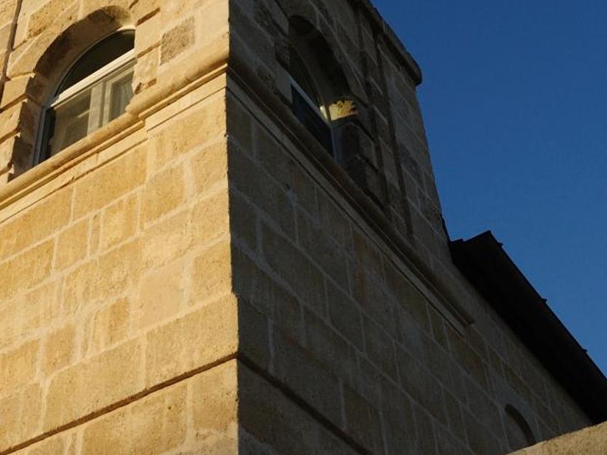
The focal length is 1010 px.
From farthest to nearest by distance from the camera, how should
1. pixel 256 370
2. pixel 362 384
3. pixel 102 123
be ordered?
1. pixel 102 123
2. pixel 362 384
3. pixel 256 370

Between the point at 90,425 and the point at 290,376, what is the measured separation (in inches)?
31.6

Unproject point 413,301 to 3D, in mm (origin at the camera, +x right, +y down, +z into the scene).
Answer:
(617, 417, 5874)

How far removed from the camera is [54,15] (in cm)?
665

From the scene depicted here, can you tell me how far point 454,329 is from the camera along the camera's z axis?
6.40 m

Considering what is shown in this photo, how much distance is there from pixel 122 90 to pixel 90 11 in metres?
0.77

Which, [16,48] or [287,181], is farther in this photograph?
[16,48]

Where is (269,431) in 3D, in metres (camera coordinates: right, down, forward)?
(-0.13, 0.73, 3.68)

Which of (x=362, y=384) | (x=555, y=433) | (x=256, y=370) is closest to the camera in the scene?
(x=256, y=370)

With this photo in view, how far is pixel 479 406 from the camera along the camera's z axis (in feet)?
20.6

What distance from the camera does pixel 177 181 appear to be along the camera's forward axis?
454 centimetres

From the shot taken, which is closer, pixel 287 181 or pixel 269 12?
pixel 287 181

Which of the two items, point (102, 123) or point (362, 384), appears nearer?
point (362, 384)

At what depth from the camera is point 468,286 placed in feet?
24.6

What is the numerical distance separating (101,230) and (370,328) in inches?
55.4

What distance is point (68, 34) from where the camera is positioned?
21.2 ft

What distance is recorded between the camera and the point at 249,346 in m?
3.78

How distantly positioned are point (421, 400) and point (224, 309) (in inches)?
70.8

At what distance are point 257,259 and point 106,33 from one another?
9.35 ft

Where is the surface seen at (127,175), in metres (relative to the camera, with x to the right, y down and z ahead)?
(-0.85, -0.25, 4.82)

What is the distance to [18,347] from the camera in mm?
4516

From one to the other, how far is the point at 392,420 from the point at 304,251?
2.89ft

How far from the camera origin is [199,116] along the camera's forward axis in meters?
4.76
